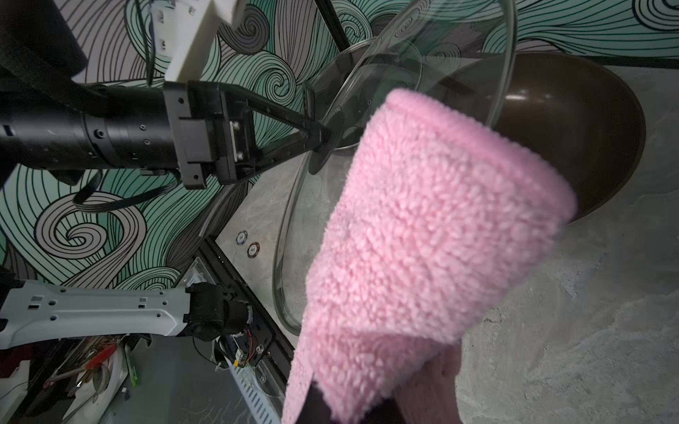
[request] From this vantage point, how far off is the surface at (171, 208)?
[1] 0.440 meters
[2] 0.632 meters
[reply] [2] 0.632 meters
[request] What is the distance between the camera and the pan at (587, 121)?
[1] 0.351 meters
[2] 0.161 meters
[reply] [1] 0.351 meters
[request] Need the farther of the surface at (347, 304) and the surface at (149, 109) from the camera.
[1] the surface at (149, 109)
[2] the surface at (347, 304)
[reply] [1] the surface at (149, 109)
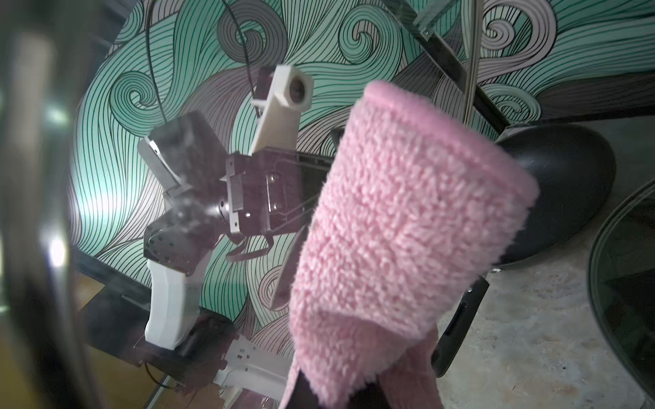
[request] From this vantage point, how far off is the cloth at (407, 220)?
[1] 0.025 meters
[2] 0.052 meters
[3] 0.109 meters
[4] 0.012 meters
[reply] [2] 0.052 meters
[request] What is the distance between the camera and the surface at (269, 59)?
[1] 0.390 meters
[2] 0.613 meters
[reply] [2] 0.613 meters
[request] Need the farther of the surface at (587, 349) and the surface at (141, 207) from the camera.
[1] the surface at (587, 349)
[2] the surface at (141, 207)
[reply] [2] the surface at (141, 207)
